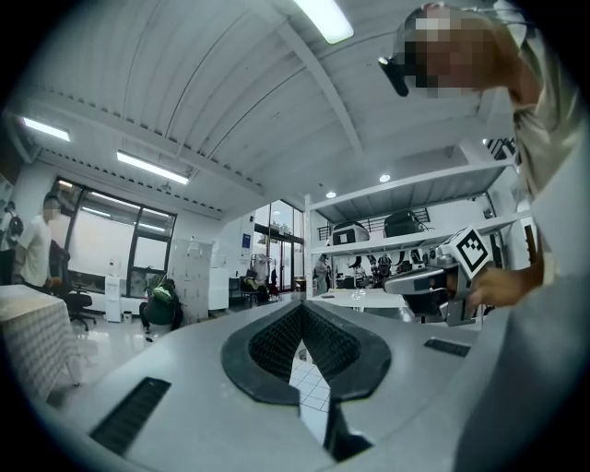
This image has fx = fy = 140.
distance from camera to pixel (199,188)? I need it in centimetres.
264.8
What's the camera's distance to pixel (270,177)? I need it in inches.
97.2
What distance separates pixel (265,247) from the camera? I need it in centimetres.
535.5
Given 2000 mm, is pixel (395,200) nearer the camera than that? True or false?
True.
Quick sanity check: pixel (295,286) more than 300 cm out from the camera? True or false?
True.
